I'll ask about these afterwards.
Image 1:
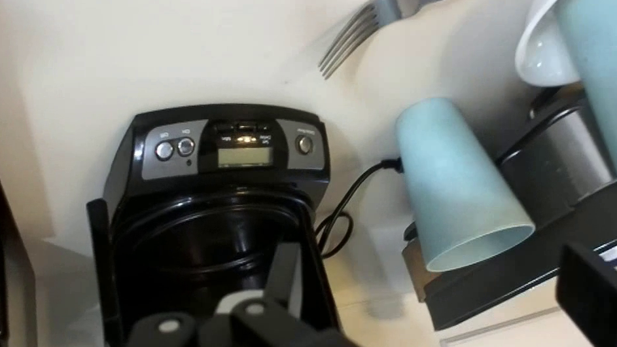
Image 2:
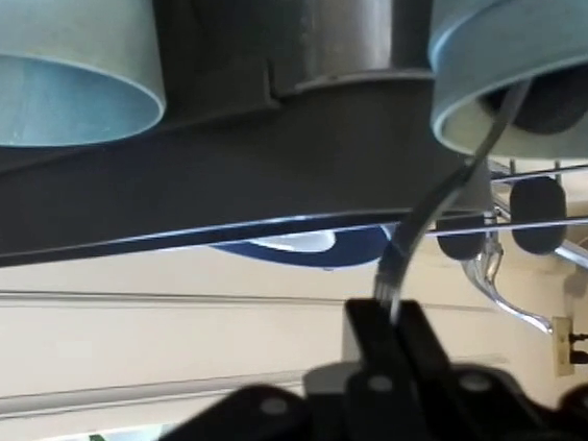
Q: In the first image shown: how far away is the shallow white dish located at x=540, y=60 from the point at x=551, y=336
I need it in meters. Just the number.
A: 0.517
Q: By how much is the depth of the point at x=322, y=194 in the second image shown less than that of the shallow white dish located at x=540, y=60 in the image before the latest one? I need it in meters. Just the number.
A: 0.126
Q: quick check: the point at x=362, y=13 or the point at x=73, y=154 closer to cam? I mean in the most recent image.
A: point at x=362, y=13
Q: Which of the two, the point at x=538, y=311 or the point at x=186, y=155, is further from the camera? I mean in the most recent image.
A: point at x=538, y=311
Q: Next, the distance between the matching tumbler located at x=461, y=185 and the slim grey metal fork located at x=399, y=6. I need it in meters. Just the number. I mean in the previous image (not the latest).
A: 0.139
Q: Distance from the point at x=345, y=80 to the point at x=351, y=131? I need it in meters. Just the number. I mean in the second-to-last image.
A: 0.069
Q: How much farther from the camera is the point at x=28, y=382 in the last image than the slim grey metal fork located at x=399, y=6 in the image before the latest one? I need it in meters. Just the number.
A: 0.225
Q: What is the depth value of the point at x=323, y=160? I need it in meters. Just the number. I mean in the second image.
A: 0.218
